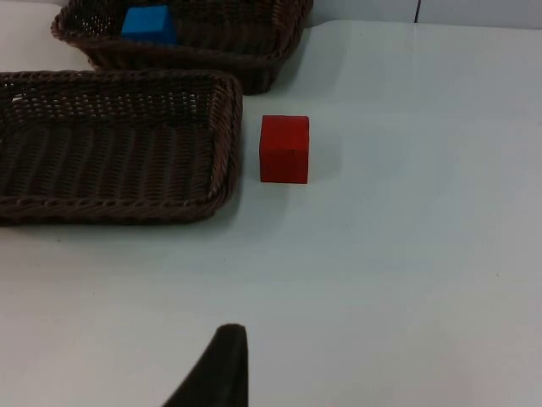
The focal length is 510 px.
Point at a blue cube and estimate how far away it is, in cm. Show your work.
Location: (149, 23)
Edges: (124, 24), (174, 24)
Span in the image = 174 - 124 = 50 px
True span ≈ 5.8 cm
Depth = focal length · true span / span in the image = 510 · 5.8 / 50 = 59.2 cm
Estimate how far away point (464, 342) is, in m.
0.409
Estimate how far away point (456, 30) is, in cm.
69.8
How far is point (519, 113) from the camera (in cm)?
58.5
